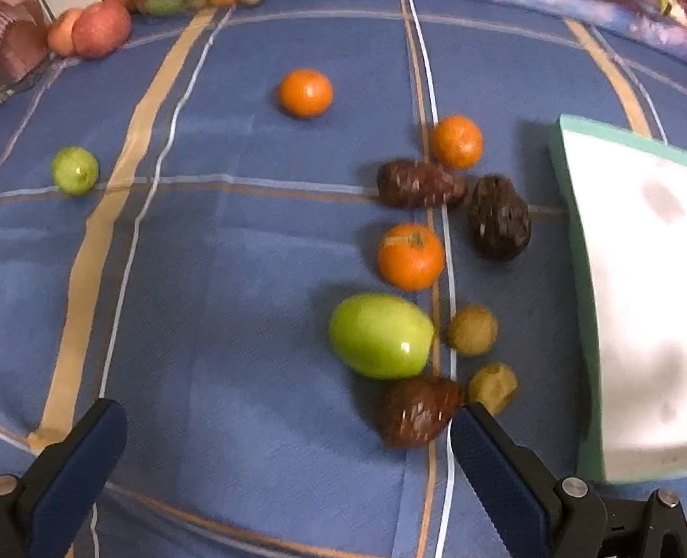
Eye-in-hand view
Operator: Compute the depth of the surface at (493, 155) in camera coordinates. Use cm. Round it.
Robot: 25 cm
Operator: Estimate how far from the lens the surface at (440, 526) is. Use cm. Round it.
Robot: 16 cm
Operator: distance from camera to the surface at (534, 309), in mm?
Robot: 205 mm
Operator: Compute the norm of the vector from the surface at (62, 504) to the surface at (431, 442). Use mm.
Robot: 163 mm
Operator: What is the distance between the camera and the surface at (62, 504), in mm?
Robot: 56 mm
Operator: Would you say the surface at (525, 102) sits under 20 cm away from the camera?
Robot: no
